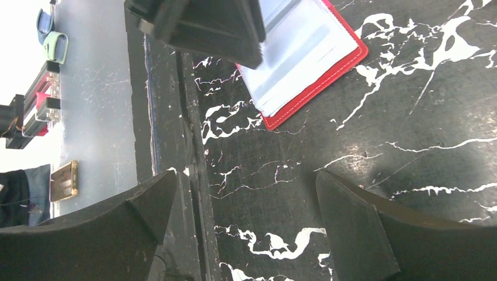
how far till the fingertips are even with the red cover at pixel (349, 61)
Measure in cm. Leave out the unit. 8.6
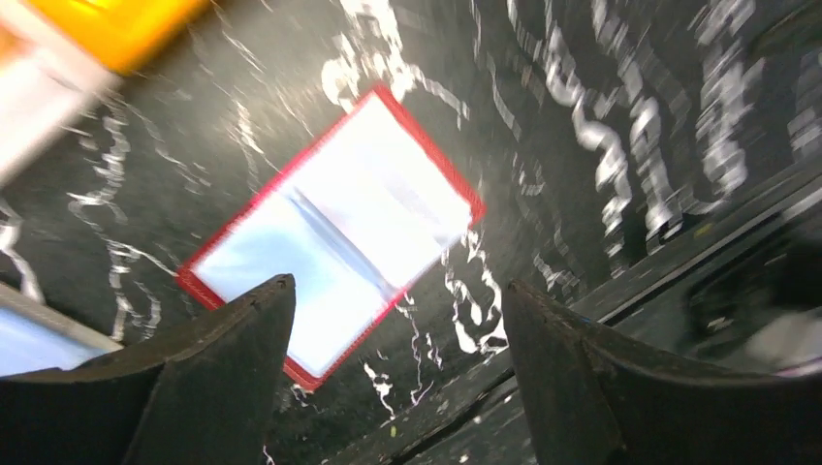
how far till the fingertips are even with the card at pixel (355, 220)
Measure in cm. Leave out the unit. 8.0
